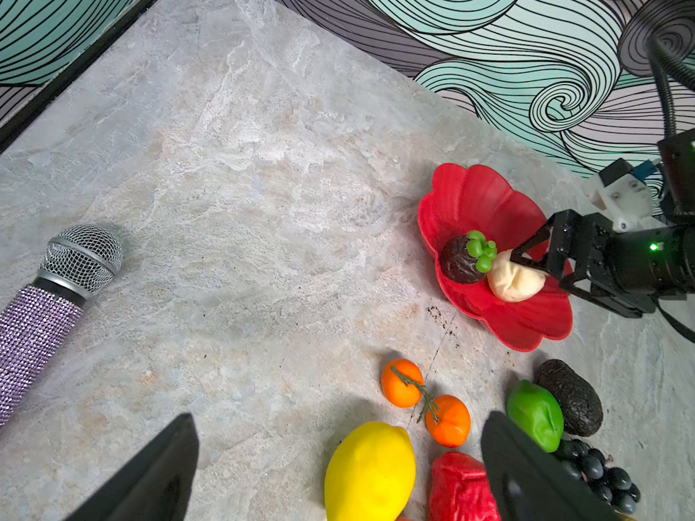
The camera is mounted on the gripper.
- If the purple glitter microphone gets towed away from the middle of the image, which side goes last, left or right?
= right
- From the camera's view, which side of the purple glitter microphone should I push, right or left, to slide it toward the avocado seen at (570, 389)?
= left
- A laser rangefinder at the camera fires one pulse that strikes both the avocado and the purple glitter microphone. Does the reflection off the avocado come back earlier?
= no
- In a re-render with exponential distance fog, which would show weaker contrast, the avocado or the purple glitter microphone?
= the avocado
